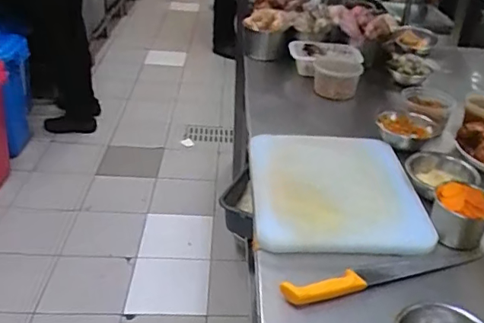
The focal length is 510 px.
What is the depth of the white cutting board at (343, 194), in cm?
109.6
